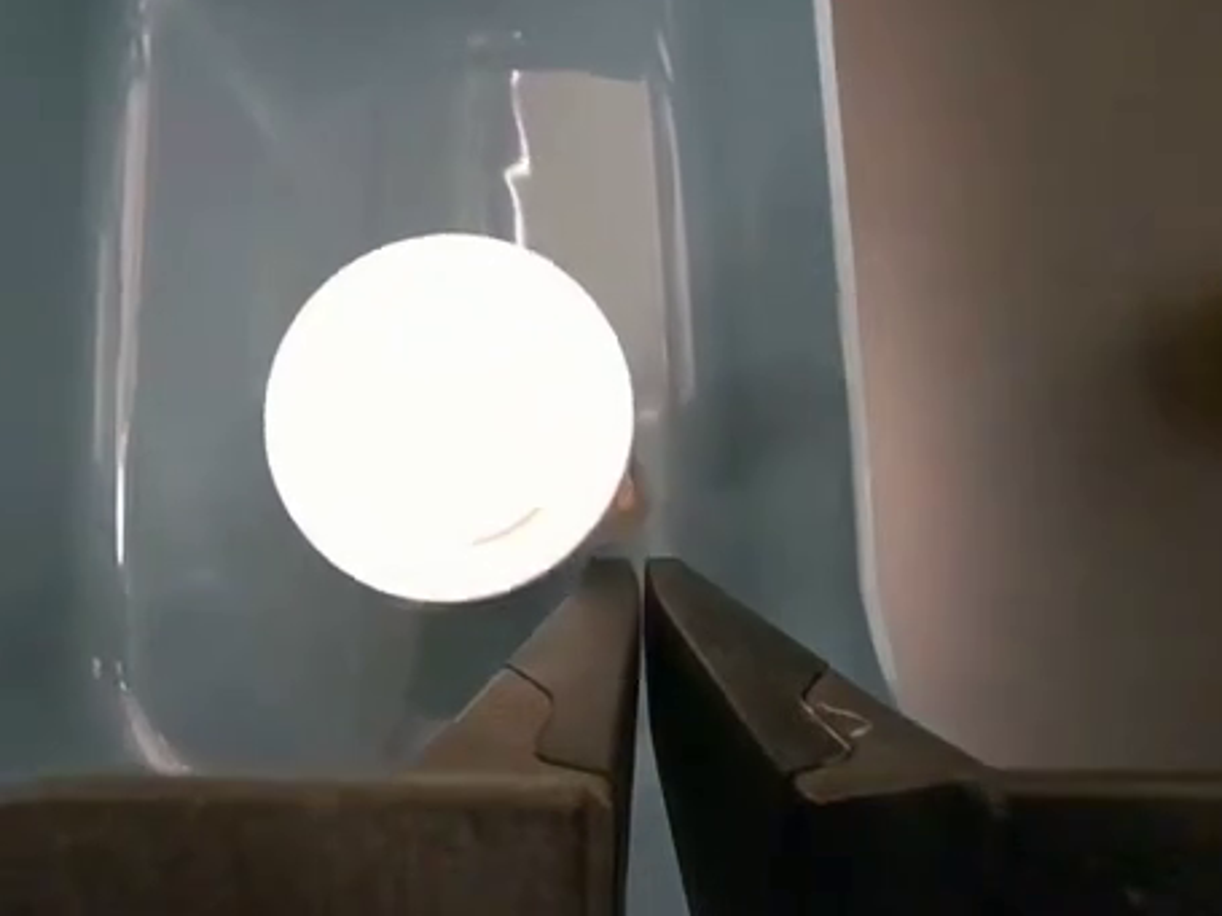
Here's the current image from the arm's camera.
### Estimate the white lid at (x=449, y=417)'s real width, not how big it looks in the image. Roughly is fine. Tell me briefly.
Around 4 cm across.

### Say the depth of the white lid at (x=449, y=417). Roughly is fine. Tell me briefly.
10 cm or so.

